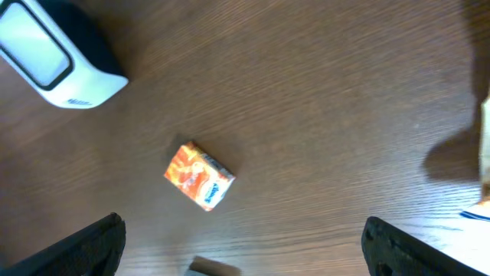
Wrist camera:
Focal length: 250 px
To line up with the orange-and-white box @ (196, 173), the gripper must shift left.
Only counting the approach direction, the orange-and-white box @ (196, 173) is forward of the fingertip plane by 0.184 m.
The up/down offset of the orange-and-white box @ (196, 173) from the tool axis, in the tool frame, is 0.094 m down.
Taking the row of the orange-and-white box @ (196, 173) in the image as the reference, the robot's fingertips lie below it.
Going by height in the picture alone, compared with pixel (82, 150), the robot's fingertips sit lower.
